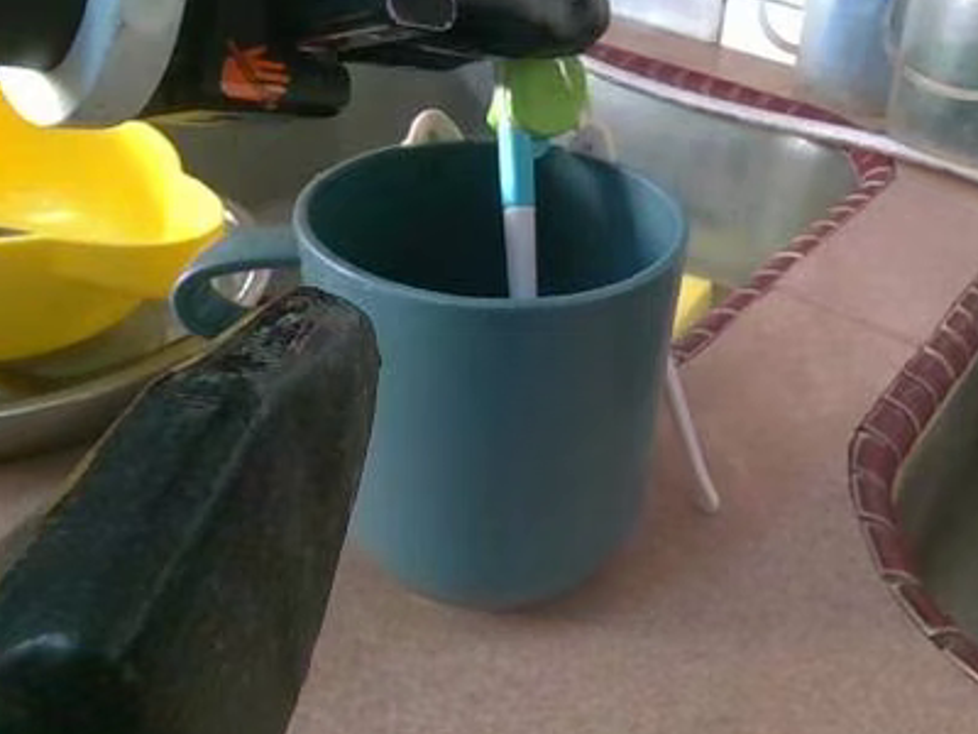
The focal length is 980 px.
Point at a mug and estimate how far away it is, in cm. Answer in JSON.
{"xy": [490, 360], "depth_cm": 18.6}
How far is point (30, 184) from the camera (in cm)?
31.7
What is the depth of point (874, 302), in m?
0.391
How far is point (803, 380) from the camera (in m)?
0.339
